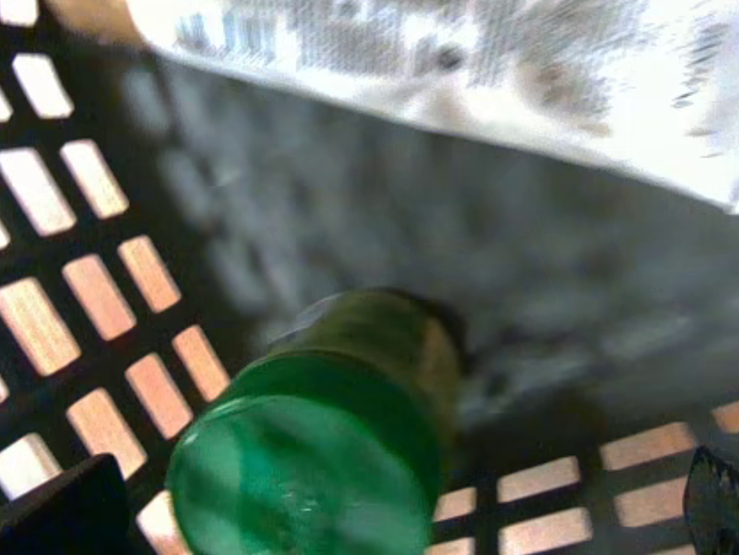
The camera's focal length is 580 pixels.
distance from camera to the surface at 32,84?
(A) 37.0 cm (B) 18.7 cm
B
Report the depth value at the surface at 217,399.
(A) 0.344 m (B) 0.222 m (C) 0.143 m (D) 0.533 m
C
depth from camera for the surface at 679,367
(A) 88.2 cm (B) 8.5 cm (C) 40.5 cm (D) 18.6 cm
D
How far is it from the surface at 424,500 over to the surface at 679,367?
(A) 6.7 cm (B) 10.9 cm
B
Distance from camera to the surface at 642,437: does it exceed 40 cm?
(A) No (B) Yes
A
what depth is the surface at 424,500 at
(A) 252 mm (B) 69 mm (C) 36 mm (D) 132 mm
D
